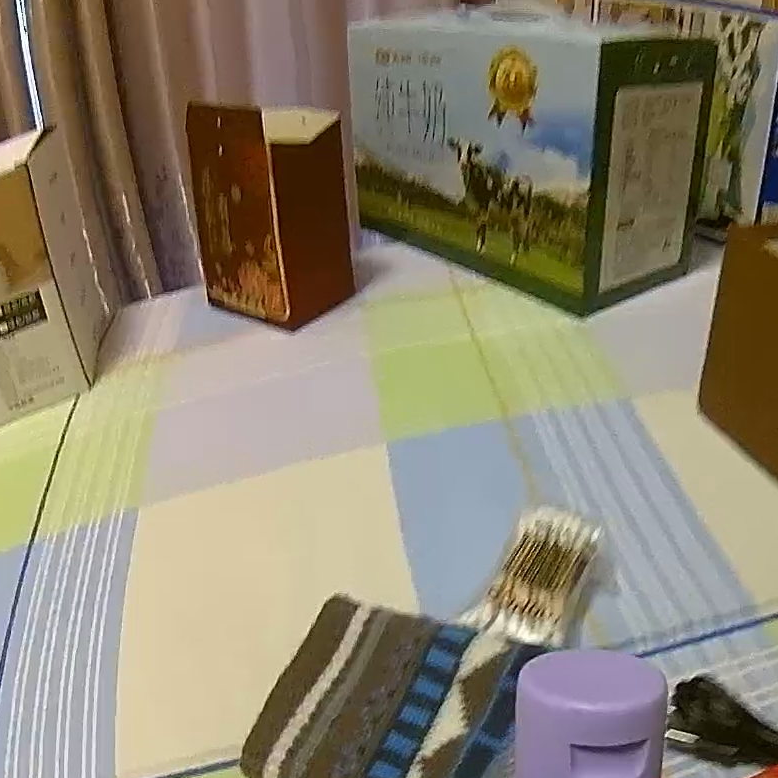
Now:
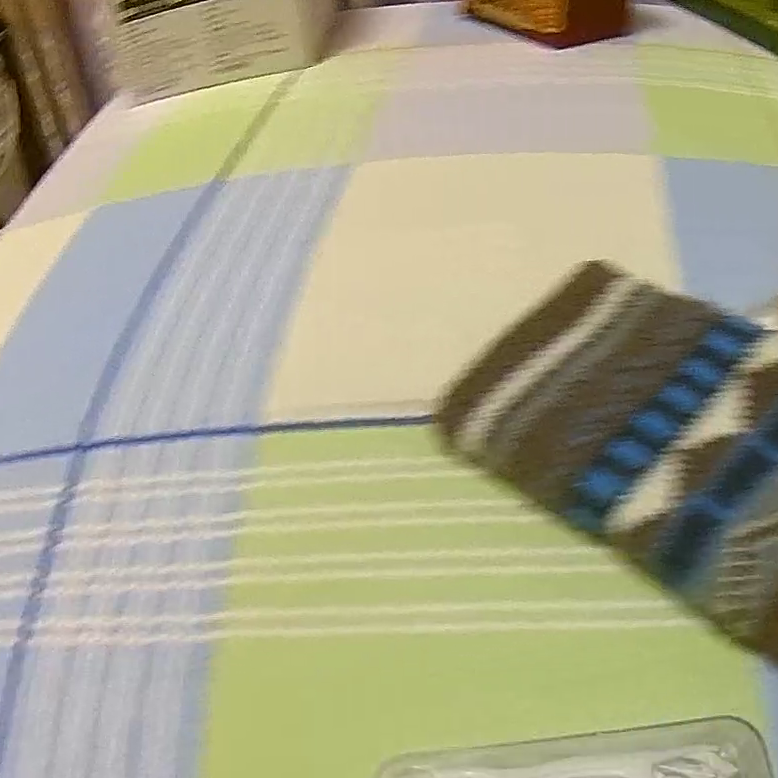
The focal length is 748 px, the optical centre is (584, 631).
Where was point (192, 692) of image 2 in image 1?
out of view
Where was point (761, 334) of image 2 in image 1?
[470, 639]
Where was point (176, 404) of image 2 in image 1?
[48, 773]
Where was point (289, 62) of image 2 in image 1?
[69, 390]
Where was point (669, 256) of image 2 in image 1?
[401, 554]
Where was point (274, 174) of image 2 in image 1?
[76, 528]
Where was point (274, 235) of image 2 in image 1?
[88, 598]
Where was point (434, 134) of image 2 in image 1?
[199, 463]
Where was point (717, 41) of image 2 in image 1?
[436, 278]
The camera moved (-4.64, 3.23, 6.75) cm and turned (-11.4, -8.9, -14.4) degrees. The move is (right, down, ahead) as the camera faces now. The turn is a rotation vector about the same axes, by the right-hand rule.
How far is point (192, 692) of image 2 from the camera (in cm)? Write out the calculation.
Match in image 1: out of view, so can't triangulate
Estimated depth ~ 18.2 cm
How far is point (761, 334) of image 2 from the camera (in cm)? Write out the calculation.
Match in image 1: (470, 639)
Lens distortion: too large to triangulate
Estimated depth ~ 21.2 cm
